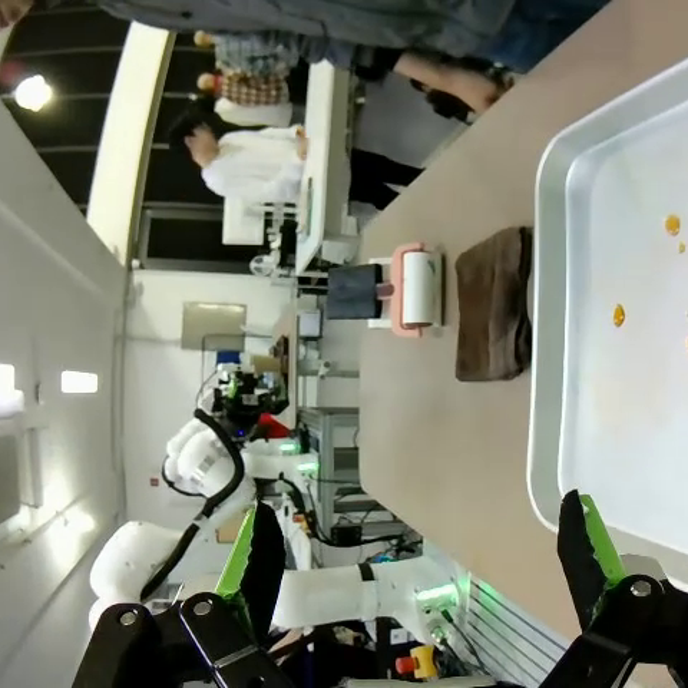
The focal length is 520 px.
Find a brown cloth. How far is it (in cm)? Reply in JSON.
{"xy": [492, 271], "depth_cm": 59.0}
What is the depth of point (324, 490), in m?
2.371
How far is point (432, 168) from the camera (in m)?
0.805
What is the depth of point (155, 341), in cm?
579.1
